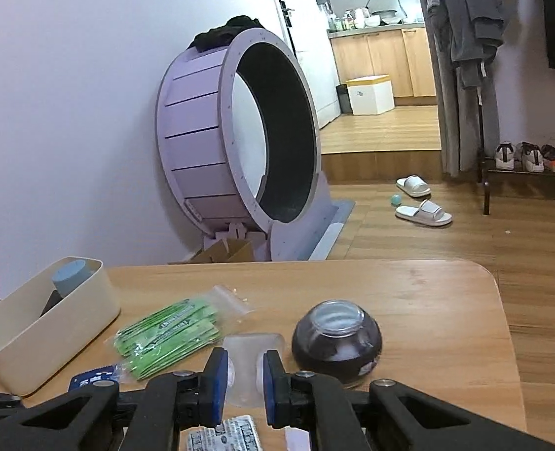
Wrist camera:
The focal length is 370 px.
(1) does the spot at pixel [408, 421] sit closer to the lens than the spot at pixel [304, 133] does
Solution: yes
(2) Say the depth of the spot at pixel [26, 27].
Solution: 793 millimeters
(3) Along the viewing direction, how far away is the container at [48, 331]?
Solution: 329 millimeters
